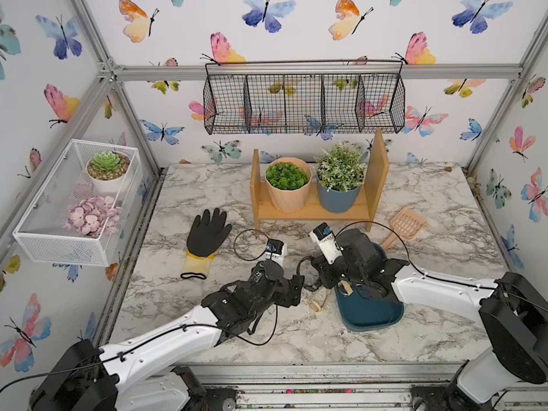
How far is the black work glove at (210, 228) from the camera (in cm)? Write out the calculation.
Opposite edges: (189, 232), (230, 223)
Physical size ~ 12.8 cm
Size in pixels = sqrt((230 - 189)**2 + (232 - 223)**2) = 42 px
Focal length ~ 330 px
Distance from the camera = focal length * physical size / size in pixels = 330 * 12.8 / 42 = 100.6 cm
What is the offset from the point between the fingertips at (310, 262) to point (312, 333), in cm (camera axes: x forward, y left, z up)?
-1.2, -0.5, -18.2
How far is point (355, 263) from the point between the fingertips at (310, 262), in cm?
20.0
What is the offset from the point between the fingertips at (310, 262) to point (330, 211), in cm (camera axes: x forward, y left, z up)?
14.1, -6.6, 13.2
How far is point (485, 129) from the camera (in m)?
1.125
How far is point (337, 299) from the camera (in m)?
0.852
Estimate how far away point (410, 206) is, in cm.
112.1
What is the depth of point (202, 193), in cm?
116.3
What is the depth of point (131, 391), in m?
0.455
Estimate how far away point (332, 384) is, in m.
0.801
